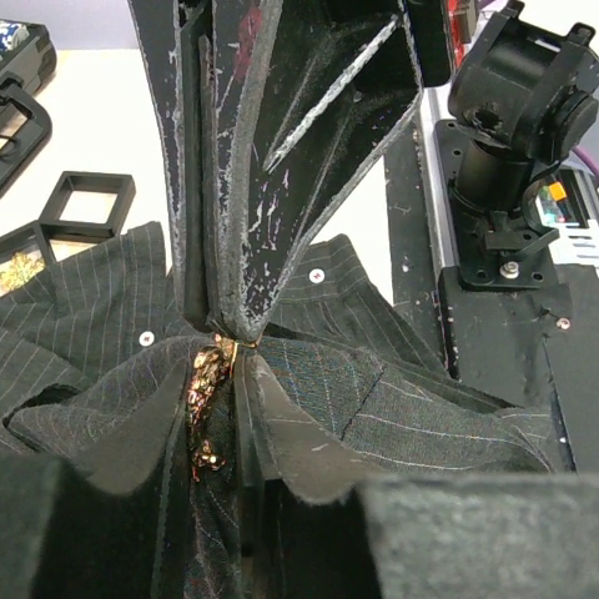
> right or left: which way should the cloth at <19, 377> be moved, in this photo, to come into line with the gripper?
right
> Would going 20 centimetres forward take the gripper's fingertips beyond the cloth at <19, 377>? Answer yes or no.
yes
